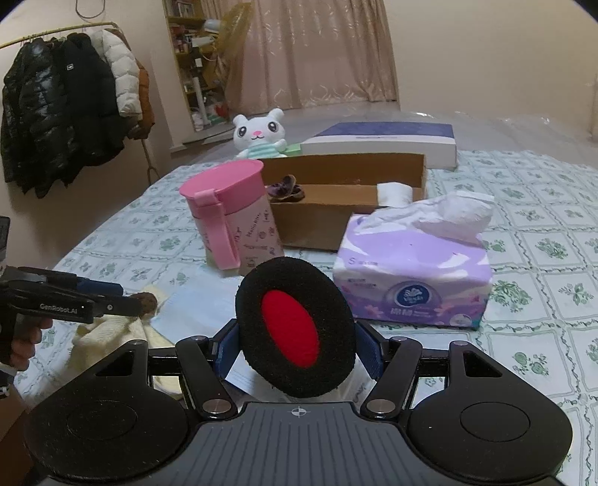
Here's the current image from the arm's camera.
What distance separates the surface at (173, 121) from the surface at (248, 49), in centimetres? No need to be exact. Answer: 89 cm
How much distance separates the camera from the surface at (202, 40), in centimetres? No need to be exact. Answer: 134 cm
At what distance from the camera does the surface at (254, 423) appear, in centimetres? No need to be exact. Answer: 6 cm
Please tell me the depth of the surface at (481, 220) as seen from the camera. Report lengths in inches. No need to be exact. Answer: 8 in
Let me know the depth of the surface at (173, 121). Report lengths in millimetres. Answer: 1625 mm
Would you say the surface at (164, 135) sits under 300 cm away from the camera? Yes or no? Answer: yes
